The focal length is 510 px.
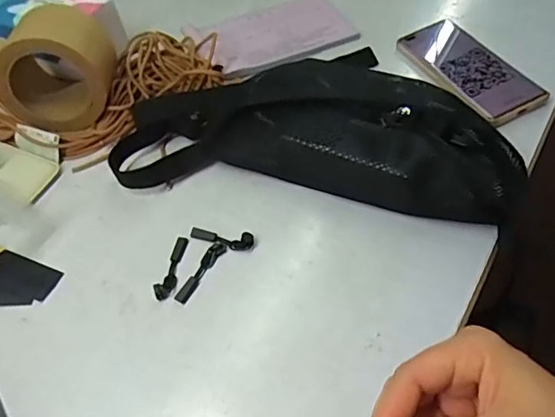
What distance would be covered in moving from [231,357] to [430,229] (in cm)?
20.0

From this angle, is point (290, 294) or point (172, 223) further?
point (172, 223)

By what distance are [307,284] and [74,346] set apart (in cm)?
19.1

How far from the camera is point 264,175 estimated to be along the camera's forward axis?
0.487m

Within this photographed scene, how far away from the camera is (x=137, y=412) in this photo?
36.5 cm

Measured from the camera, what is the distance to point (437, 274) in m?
0.417

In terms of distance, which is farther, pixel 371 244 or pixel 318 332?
pixel 371 244

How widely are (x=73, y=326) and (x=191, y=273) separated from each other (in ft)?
0.333

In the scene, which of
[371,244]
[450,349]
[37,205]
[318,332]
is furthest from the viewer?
[37,205]

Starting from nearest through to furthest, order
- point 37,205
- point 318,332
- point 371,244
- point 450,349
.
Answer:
1. point 450,349
2. point 318,332
3. point 371,244
4. point 37,205

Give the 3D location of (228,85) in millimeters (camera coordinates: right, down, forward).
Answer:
(-52, -131, 543)

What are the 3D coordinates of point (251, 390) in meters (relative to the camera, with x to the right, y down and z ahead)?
(-0.019, 0.131, 0.367)

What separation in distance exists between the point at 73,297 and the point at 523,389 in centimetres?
34.2

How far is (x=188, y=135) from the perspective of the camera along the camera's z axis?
0.522 m

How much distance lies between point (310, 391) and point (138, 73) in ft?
1.258

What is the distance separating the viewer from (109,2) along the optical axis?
584mm

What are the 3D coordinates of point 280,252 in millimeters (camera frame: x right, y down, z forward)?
(2, 38, 438)

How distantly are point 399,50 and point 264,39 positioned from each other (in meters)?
0.160

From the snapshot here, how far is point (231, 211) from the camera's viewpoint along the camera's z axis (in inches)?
18.32

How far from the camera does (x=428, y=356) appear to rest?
0.867 feet

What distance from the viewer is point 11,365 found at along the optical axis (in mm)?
393

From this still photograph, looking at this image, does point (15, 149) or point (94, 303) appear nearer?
point (94, 303)

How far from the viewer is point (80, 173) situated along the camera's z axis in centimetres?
51.5
